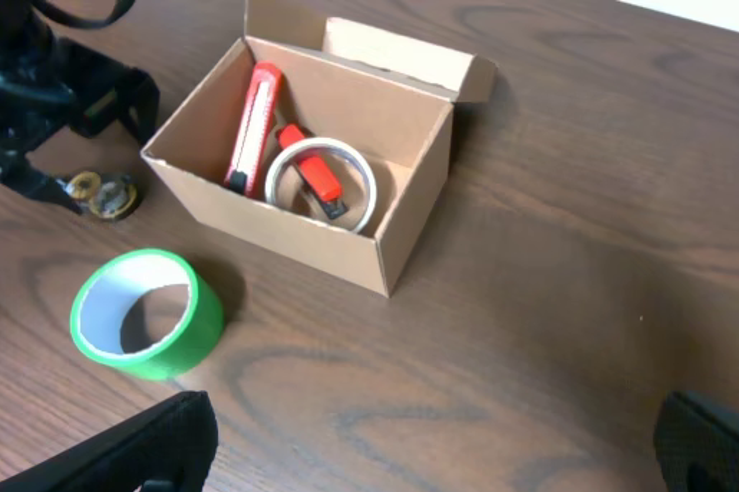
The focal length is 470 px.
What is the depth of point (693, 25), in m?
0.556
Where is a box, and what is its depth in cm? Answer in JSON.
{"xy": [373, 86], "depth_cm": 38.0}
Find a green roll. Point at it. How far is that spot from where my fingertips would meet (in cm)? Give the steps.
Where the fingertips would meet: at (431, 427), depth ≈ 9.5 cm
Green roll: at (147, 270), depth ≈ 36.8 cm
Ahead = object depth - fingertip depth = 36.8 - 9.5 = 27.3 cm
Right of the fingertips ≈ -22.6 cm
Down from the fingertips ≈ -2.4 cm
Distance = √(ahead² + right² + down²) = √(27.3² + (-22.6)² + (-2.4)²) = 35.5 cm
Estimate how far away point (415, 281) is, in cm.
39.9
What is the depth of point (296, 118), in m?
0.460
